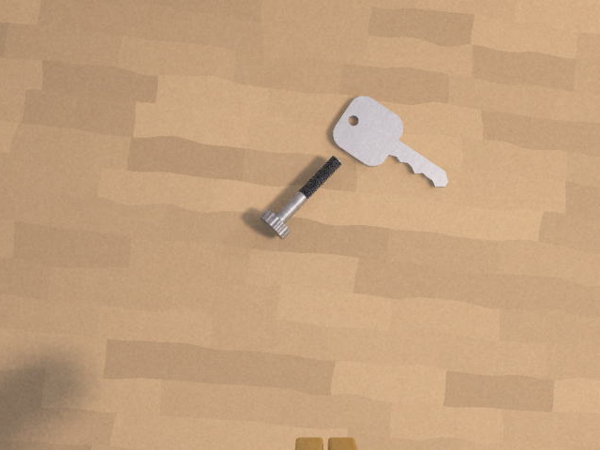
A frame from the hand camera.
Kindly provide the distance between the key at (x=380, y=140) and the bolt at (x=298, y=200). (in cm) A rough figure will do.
My estimate is 4 cm.
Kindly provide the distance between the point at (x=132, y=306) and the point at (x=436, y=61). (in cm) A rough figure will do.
My estimate is 15 cm.
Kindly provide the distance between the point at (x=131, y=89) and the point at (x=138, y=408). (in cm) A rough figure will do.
My estimate is 12 cm.
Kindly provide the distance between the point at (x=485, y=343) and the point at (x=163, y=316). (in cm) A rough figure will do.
My estimate is 12 cm.
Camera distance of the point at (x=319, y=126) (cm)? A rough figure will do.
Roughly 24 cm from the viewpoint.
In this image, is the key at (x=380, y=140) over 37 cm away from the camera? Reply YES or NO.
NO
